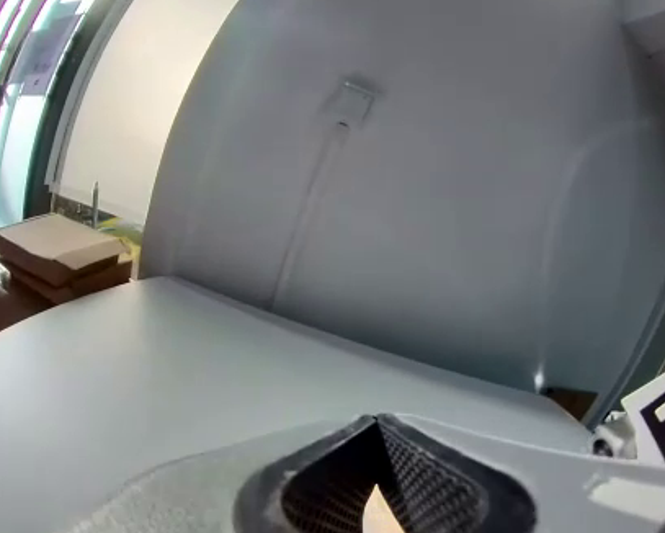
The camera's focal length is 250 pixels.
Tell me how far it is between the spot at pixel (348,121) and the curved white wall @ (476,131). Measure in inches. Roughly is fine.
13 in.
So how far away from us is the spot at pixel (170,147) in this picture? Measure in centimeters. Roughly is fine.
51 cm.
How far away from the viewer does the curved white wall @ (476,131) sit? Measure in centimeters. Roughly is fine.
53 cm.
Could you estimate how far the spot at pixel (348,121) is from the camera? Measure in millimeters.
529 mm.
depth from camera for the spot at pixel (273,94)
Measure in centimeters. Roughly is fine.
51 cm.
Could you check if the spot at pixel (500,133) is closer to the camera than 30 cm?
No.
